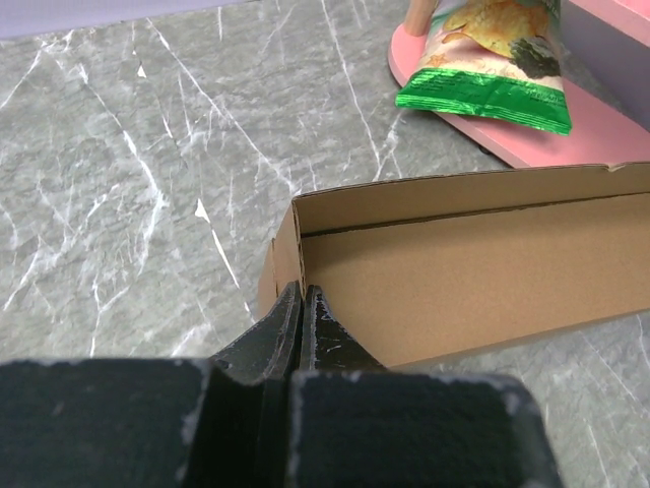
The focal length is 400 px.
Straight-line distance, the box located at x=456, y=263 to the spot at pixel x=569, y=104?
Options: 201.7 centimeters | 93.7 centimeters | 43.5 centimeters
43.5 centimeters
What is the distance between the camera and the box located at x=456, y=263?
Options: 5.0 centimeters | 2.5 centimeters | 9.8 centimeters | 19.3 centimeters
19.3 centimeters
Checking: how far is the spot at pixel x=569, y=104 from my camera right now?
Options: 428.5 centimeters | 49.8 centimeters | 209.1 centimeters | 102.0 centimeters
49.8 centimeters
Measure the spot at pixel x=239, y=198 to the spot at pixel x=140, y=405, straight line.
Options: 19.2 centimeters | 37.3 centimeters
37.3 centimeters
